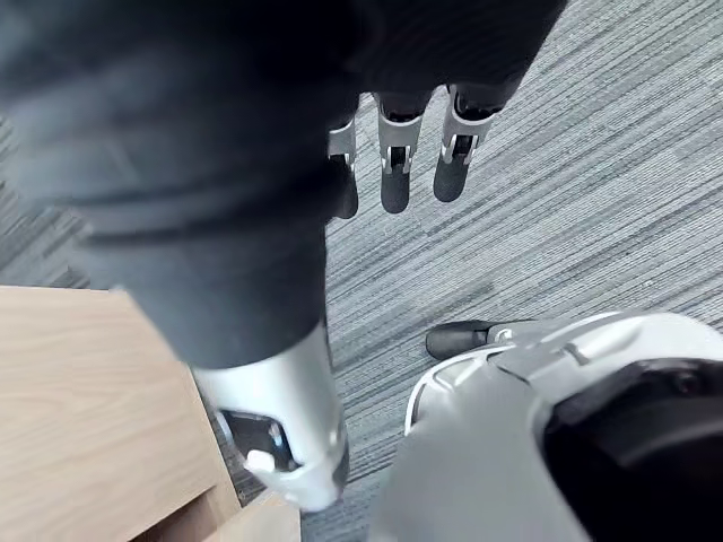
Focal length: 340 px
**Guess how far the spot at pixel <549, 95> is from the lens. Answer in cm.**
55.2 centimeters, roughly.

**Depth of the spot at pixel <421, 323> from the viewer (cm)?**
Depth: 60.2 centimeters.

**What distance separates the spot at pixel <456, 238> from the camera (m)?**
It's roughly 0.589 meters from the lens.

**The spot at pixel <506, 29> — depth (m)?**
I'd estimate 0.064 meters.

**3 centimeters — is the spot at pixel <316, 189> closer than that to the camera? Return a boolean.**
false

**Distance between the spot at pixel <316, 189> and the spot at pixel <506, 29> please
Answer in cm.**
About 4.9 centimeters apart.

